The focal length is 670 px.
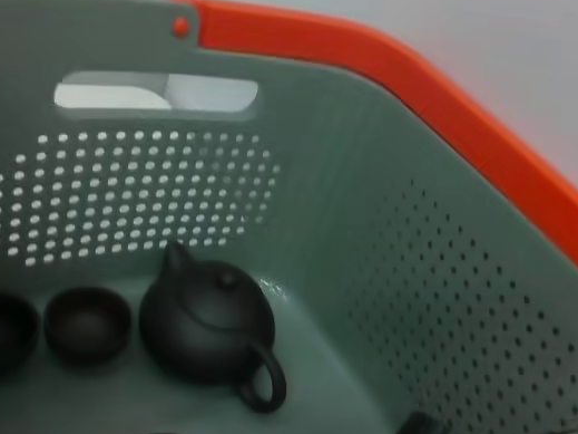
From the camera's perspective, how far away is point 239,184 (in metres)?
0.42

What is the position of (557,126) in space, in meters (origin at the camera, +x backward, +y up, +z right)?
(-0.319, 0.042, 0.125)

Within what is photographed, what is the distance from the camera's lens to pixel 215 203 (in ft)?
1.38

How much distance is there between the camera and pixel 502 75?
0.34 m

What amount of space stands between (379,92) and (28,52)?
0.599ft

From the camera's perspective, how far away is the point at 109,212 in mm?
389

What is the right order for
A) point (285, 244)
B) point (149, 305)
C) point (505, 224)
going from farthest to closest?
point (285, 244)
point (149, 305)
point (505, 224)

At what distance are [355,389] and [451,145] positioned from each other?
6.74 inches

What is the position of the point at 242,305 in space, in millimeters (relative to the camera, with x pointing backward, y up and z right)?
(-381, -50, -27)

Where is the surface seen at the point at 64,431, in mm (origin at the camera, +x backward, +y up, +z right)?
(-345, -109, -115)

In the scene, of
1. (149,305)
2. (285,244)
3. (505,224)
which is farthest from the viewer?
(285,244)

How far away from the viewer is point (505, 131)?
1.098ft

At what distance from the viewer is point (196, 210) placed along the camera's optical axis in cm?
41.7

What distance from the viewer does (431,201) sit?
36.4 centimetres

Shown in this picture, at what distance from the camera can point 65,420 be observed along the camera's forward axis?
1.148 ft

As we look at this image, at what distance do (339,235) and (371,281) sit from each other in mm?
35

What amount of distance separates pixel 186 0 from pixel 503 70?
160 mm

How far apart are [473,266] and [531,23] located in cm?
12.1

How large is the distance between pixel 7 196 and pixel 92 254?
0.07 m

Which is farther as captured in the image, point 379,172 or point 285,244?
point 285,244

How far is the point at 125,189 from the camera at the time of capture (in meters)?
0.38

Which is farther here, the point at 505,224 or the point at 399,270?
the point at 399,270

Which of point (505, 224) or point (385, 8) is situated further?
point (385, 8)
